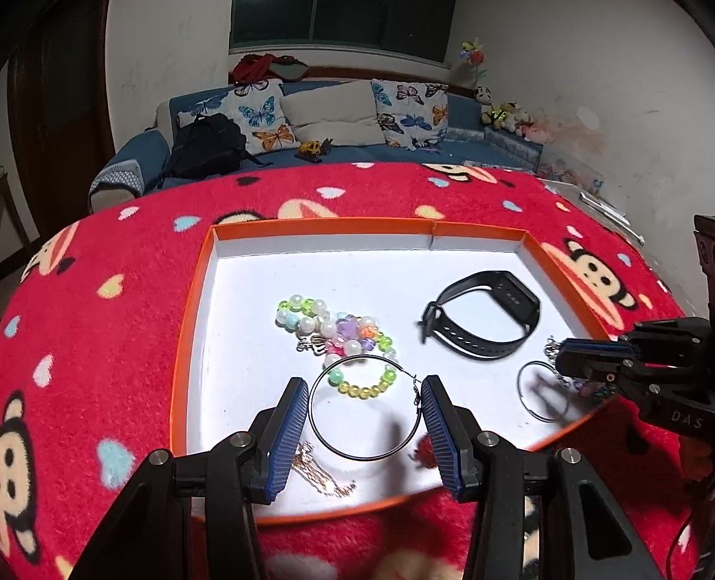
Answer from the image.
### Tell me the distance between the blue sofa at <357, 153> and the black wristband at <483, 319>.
1406 mm

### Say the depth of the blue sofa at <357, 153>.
1399 mm

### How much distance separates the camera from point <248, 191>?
310 mm

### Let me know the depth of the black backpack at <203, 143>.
1048 mm

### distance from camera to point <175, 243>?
233 mm

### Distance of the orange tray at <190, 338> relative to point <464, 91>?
2763 mm

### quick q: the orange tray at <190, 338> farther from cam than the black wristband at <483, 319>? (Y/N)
N

